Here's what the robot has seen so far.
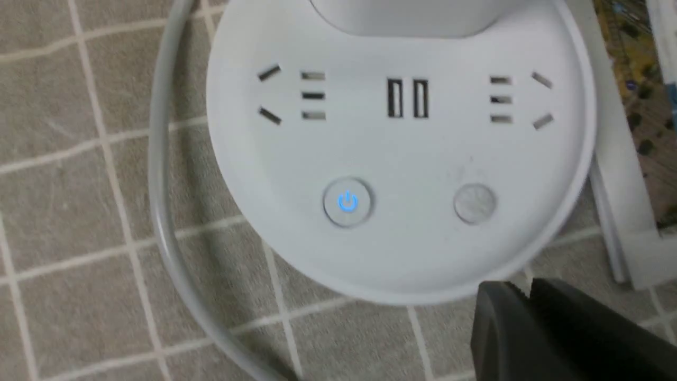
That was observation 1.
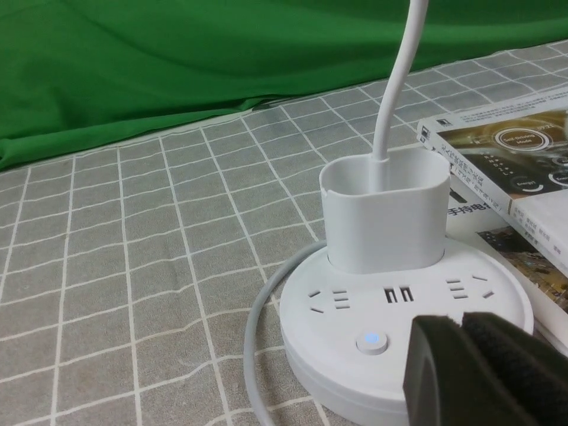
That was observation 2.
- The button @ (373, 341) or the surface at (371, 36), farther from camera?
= surface at (371, 36)
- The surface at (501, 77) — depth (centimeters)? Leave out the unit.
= 59.5
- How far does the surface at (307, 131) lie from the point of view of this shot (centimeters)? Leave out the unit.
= 55.0
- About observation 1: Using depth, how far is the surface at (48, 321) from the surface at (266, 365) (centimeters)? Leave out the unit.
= 8.1
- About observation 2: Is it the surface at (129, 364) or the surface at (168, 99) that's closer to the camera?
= surface at (129, 364)
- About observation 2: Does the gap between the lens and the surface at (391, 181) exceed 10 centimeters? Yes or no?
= yes
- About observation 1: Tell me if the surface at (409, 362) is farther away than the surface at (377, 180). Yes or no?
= yes
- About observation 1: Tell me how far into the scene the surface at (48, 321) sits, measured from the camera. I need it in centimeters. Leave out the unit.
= 17.4
